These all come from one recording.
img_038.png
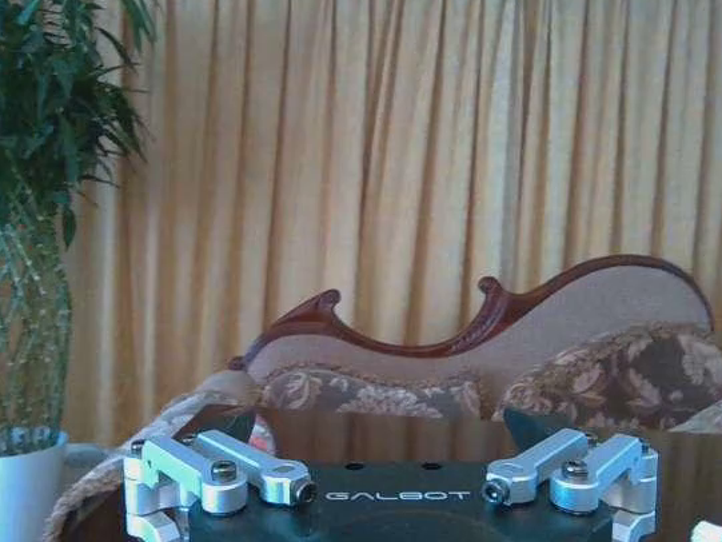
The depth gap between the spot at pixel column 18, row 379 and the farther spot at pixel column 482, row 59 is 0.66 meters.
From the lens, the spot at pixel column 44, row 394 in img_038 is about 1.79 meters away.
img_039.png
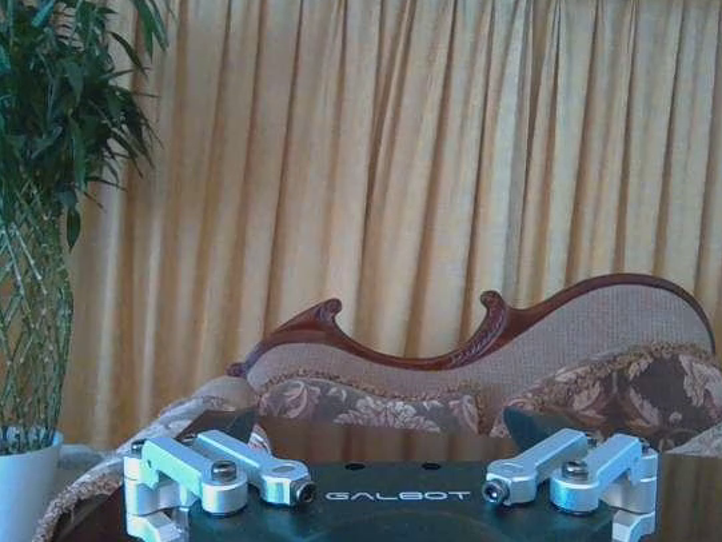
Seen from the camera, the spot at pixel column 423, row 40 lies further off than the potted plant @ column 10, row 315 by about 0.75 meters.
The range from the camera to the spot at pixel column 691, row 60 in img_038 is 2.42 meters.
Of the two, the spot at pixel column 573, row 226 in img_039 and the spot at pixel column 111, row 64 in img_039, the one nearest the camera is the spot at pixel column 111, row 64 in img_039.
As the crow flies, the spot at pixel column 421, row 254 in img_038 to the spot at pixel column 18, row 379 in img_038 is 1.63 meters.
